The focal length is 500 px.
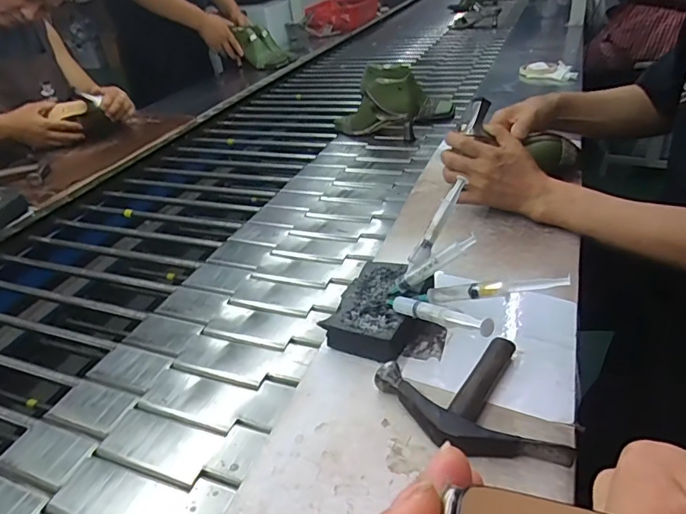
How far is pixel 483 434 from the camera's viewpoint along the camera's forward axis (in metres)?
0.402

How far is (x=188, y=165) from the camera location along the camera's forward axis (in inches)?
47.07

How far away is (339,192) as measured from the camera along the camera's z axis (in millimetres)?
985

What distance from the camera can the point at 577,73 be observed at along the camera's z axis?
1.281 meters

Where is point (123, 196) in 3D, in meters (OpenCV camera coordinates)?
(-0.473, -0.130, 1.080)

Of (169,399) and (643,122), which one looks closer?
(169,399)

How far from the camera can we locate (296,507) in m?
0.390

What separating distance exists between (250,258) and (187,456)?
36.1cm

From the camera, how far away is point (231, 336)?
657mm

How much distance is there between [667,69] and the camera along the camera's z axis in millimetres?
803

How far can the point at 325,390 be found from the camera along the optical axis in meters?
0.484

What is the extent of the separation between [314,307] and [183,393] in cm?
19.8

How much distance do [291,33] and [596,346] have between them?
6.741ft

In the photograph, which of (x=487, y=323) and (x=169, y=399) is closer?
(x=487, y=323)

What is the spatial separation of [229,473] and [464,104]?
1110mm

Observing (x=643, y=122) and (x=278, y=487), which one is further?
(x=643, y=122)

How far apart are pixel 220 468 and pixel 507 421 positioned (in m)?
0.275

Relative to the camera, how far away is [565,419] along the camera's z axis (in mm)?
433

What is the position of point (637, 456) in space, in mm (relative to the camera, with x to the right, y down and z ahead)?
(112, 76, 189)

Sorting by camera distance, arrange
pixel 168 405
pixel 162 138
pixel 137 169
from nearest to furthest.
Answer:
pixel 168 405, pixel 137 169, pixel 162 138

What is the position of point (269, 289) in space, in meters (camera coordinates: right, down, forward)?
(-0.107, 0.047, 0.735)

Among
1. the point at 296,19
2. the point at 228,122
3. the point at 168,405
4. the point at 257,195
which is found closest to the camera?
the point at 168,405

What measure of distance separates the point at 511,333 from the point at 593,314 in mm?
275
